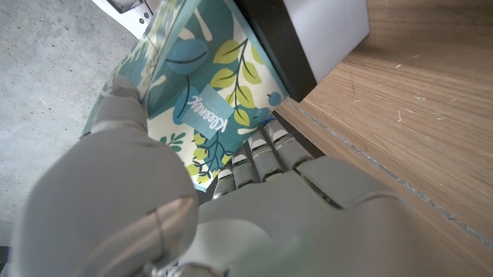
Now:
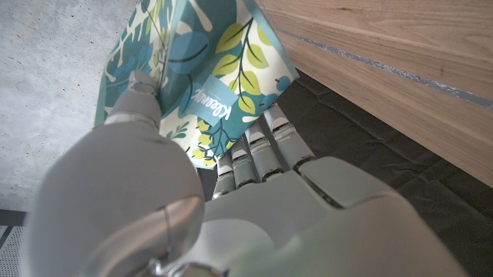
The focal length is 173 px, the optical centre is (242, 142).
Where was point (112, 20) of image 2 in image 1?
[95, 52]
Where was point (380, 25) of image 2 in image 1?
[323, 106]
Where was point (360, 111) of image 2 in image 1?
[321, 154]
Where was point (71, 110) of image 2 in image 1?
[37, 133]
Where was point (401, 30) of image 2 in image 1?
[336, 114]
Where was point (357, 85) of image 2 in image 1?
[316, 136]
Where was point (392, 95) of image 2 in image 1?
[340, 151]
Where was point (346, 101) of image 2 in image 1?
[310, 144]
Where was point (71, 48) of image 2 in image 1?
[46, 74]
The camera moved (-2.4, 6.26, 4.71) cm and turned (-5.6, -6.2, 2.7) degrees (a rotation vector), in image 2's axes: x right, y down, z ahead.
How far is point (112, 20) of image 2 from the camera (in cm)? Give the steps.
In image 1: (95, 52)
Lens distortion: small, but non-square pixels can throw off triangulation
Depth by eye ≈ 66.7 cm
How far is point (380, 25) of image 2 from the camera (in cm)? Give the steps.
In image 1: (323, 106)
Lens distortion: small, but non-square pixels can throw off triangulation
Depth by eye ≈ 27.4 cm
